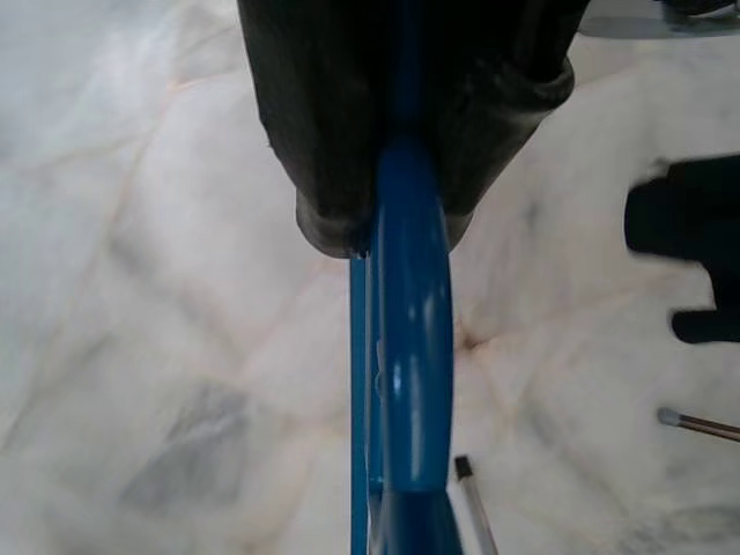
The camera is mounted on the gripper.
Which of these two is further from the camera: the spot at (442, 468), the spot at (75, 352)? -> The spot at (75, 352)
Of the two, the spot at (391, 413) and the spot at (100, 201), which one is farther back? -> The spot at (100, 201)
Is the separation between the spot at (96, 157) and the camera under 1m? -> Yes
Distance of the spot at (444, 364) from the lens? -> 0.059m
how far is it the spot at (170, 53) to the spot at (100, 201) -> 0.215m
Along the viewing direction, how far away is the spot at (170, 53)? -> 0.572m
